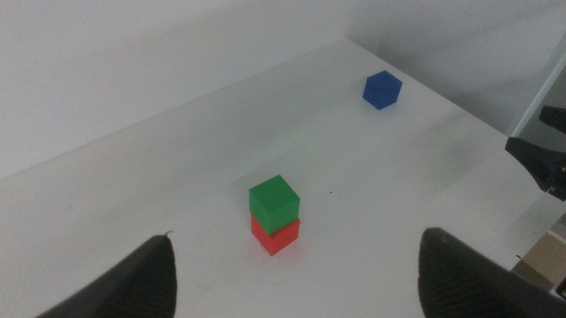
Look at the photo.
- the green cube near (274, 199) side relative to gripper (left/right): left
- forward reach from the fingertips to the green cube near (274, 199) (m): 0.37
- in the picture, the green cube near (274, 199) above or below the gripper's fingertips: above
